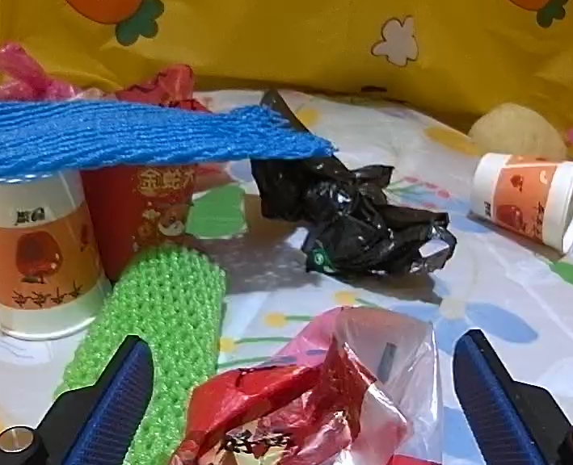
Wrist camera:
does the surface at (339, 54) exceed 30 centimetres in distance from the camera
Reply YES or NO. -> YES
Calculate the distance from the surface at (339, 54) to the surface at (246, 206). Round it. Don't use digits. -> twenty-seven centimetres
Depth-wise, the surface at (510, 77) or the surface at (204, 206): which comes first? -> the surface at (204, 206)
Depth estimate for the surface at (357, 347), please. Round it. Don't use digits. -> fourteen centimetres
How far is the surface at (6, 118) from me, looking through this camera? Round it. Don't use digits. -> twenty-two centimetres
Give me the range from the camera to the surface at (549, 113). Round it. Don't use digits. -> sixty-nine centimetres
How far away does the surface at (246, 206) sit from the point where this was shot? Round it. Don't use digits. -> thirty-six centimetres
